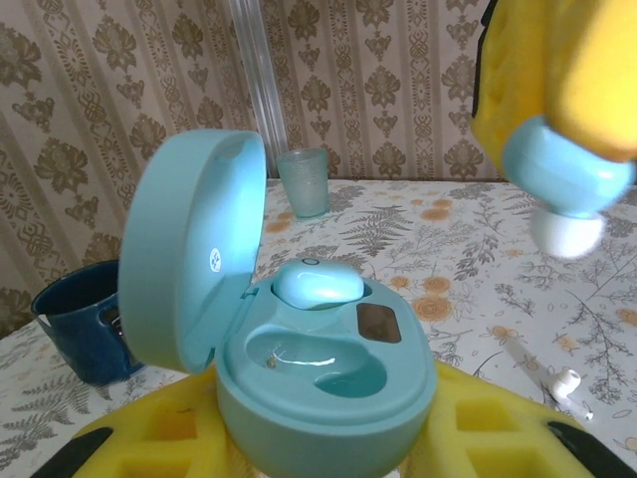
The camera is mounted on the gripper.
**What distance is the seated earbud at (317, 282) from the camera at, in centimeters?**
Somewhere near 8.5 cm.

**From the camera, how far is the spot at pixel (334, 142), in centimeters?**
Approximately 80.2 cm.

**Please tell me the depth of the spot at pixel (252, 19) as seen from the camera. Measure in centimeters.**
The camera is 74.2 cm from the spot at pixel (252, 19).

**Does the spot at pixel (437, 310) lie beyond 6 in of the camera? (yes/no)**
yes

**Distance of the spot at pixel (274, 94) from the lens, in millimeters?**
The camera is 809 mm from the spot at pixel (274, 94).

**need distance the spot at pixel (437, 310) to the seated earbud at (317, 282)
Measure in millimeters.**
313 mm

